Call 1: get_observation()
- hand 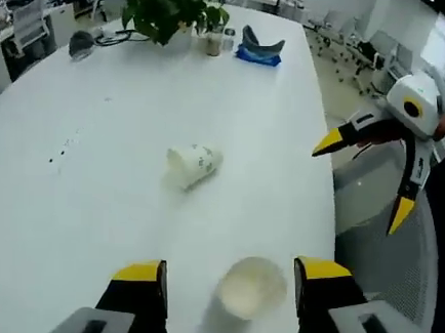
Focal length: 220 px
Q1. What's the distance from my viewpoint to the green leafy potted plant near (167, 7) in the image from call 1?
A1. About 51.0 cm.

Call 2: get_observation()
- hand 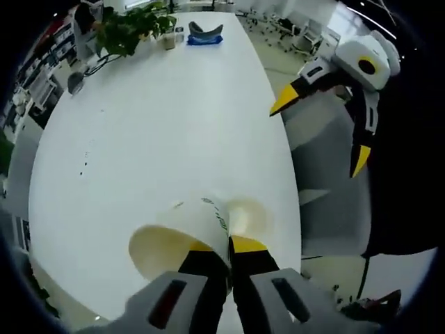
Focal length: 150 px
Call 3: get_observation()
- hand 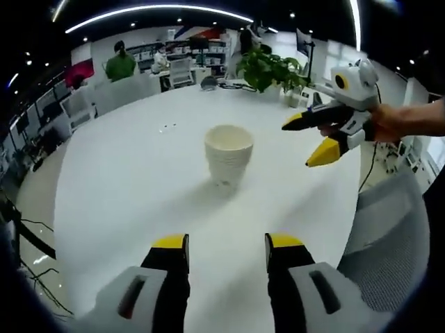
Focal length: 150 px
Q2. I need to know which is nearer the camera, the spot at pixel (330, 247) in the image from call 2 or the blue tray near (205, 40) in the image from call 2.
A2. The spot at pixel (330, 247) in the image from call 2.

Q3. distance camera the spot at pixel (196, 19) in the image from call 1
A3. About 62.6 cm.

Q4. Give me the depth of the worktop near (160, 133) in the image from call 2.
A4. About 34.4 cm.

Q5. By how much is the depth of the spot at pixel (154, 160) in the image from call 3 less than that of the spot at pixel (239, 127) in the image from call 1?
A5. 15.8 cm.

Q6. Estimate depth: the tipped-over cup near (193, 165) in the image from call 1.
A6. About 35.1 cm.

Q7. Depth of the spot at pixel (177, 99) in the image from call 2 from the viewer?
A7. About 38.5 cm.

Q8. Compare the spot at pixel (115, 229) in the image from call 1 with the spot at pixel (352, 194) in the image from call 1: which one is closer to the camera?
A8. The spot at pixel (115, 229) in the image from call 1.

